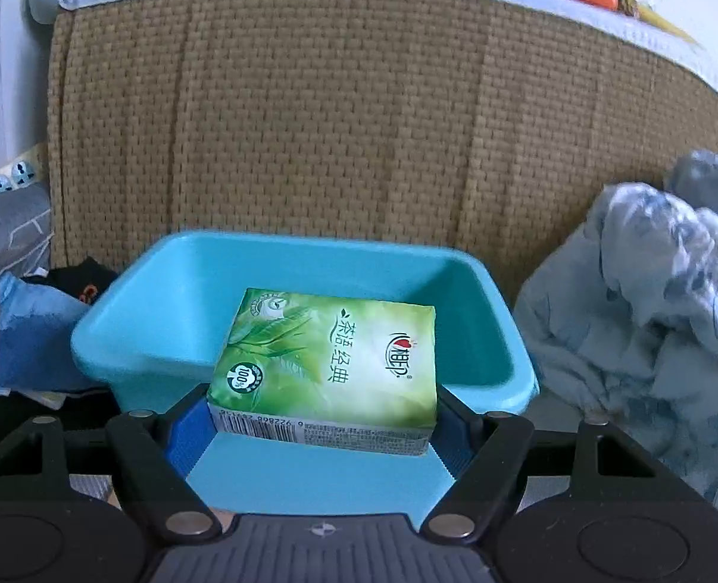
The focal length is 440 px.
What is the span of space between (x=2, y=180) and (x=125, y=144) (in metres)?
0.22

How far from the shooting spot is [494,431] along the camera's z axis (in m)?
0.09

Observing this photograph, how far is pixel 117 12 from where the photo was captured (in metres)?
0.39

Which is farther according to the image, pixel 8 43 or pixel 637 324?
pixel 8 43

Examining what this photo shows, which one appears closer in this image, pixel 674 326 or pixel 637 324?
pixel 674 326

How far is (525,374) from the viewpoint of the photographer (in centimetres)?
21.7

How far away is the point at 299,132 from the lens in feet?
1.49

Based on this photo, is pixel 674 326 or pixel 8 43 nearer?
pixel 674 326

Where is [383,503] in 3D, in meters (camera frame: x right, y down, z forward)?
(0.018, 0.137, 0.264)

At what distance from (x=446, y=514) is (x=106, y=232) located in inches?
21.75

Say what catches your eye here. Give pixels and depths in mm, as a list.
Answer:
- seemingly empty blue bin (152, 311): 287 mm
- green tissue pack (324, 364): 120 mm

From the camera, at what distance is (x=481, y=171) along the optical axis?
1.530 feet

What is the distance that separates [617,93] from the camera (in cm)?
43.1

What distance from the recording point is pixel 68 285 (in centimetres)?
40.7

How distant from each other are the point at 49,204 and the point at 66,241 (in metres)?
0.06

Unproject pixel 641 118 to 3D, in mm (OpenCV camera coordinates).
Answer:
(358, -213, 442)

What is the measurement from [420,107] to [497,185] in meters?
0.12

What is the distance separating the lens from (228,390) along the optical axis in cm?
11.4
